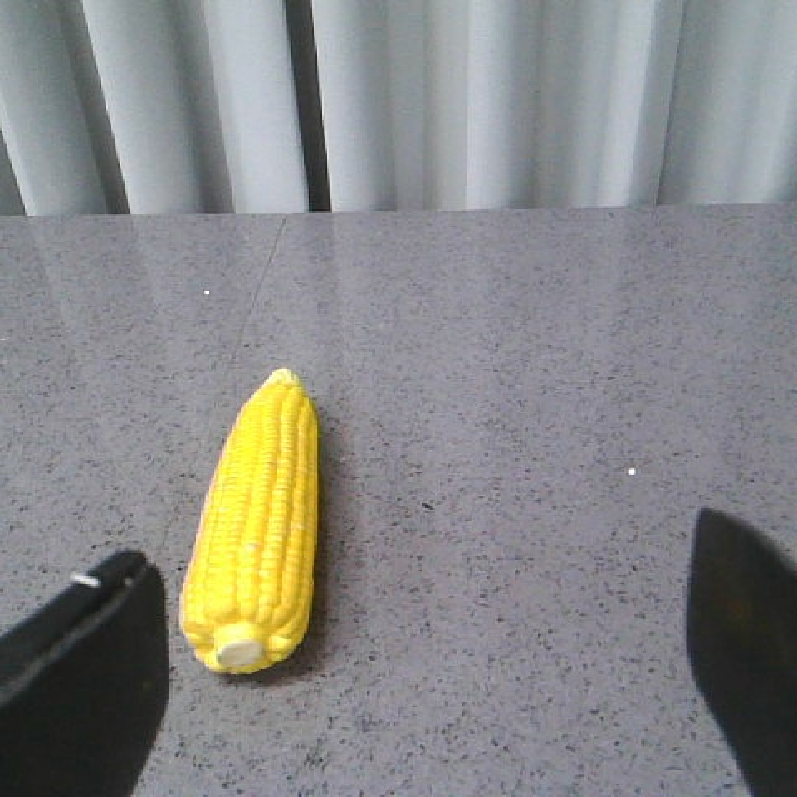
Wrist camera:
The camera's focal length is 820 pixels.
Question: Project the fingertip-to-corn vector onto the approach axis: how long is it?
Answer: 158mm

Question: How far do I shift left or right to line up with the corn?
Answer: 65mm left

